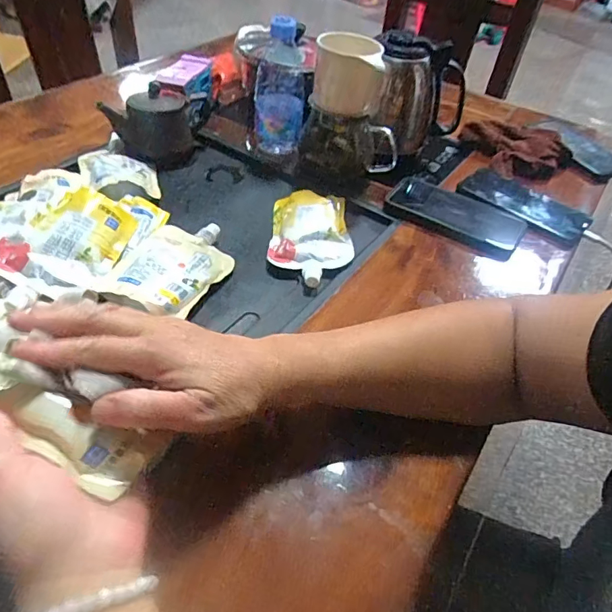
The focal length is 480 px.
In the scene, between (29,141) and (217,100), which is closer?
(29,141)

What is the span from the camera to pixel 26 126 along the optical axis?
64.3cm

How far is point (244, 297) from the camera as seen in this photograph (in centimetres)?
48.1

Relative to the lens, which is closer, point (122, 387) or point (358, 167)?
point (122, 387)

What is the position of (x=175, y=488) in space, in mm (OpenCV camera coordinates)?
(-86, 120, 315)

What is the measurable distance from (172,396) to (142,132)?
0.450m

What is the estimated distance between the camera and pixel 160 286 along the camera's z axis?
1.441 feet

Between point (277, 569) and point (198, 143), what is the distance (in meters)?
0.548

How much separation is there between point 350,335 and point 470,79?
1.476m

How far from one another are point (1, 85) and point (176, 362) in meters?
1.282

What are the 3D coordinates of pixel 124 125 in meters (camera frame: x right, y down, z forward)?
(-0.229, -0.228, 0.601)

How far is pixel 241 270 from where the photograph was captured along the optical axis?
51.0cm

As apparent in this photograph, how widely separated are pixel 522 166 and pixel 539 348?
44.7 cm

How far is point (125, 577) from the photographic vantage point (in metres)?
0.241

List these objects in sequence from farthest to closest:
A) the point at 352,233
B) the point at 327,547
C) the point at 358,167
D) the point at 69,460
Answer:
the point at 358,167
the point at 352,233
the point at 327,547
the point at 69,460

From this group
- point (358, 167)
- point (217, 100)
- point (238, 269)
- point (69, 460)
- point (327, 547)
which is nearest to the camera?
point (69, 460)

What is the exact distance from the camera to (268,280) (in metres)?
0.508

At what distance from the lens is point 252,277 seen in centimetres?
51.0

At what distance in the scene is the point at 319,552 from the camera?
310 mm

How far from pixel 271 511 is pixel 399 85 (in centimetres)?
56.3

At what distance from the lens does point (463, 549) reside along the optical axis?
0.317 m

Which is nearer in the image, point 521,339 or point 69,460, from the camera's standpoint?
point 69,460

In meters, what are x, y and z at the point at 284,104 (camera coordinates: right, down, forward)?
(-0.029, -0.273, 0.644)
